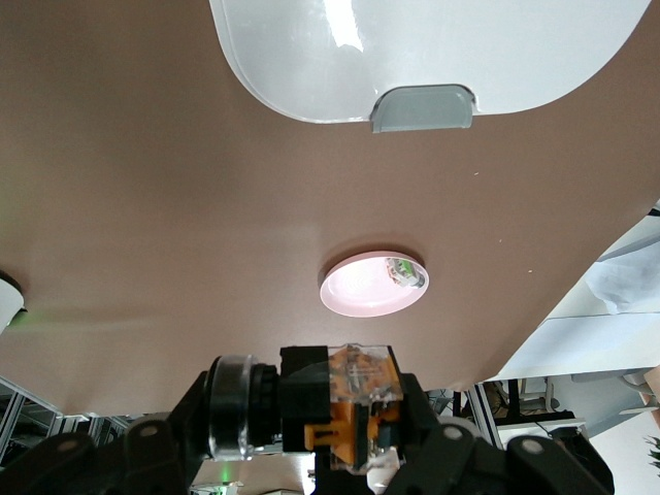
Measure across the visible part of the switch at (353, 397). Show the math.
Real size ≈ 4.2 cm
Edges: (348, 470), (358, 345)
Apparent size = sqrt((358 - 348)^2 + (470 - 345)^2) = 125 px
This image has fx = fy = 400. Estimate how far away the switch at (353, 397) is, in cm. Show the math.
Depth = focal length * real size / apparent size = 400 * 4.2 / 125 = 13.4 cm
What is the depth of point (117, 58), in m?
0.35
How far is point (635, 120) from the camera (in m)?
0.46
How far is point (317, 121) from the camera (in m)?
0.25
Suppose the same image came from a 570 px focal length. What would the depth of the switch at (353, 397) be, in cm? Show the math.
Depth = focal length * real size / apparent size = 570 * 4.2 / 125 = 19.2 cm
